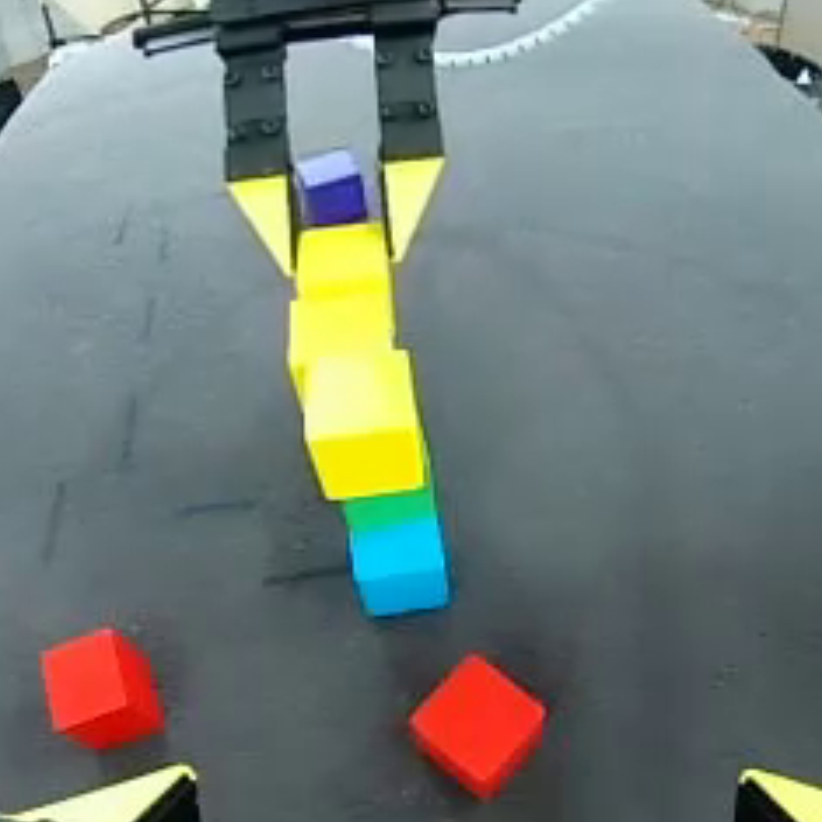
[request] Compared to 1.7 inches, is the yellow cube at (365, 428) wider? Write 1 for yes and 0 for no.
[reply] 0
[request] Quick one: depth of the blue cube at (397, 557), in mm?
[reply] 241 millimeters
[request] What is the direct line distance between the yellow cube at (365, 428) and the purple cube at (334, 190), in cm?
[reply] 23.3 centimeters
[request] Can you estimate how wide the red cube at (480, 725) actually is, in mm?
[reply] 34 millimeters
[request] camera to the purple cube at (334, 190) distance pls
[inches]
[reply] 14.4 inches
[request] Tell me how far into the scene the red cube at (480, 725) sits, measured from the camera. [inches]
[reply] 8.4 inches
